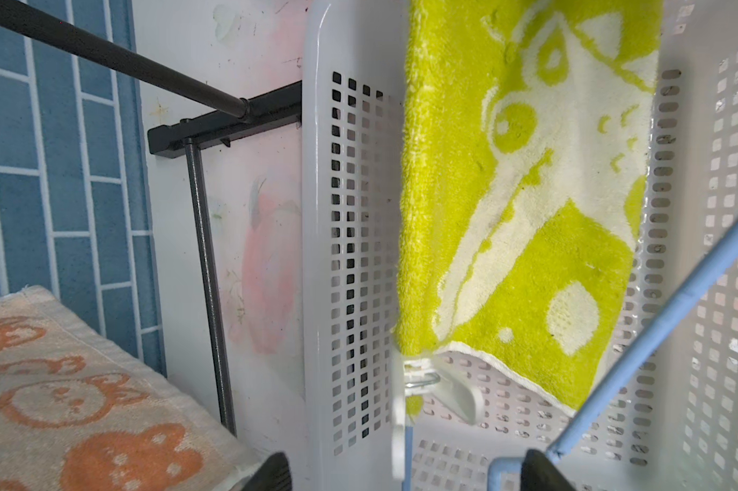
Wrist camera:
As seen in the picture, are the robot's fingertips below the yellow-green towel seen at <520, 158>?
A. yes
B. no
A
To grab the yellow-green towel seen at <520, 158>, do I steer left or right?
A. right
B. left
A
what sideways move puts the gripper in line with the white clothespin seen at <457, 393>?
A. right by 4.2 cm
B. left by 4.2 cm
A
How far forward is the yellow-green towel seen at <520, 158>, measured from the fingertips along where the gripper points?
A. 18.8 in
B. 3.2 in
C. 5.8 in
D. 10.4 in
C
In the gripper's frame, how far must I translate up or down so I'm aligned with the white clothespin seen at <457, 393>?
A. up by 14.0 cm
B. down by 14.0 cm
B
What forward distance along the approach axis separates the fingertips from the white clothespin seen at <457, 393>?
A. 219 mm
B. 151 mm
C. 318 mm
B
